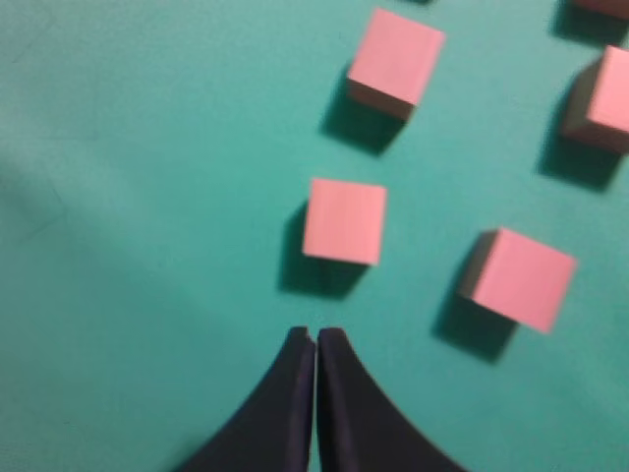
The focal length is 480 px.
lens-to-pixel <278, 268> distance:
21.8 cm
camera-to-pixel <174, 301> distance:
22.0 cm
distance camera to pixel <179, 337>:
21.8 cm
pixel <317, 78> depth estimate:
22.3 cm
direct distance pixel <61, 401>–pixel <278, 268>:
11.6 cm
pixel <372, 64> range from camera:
19.4 cm
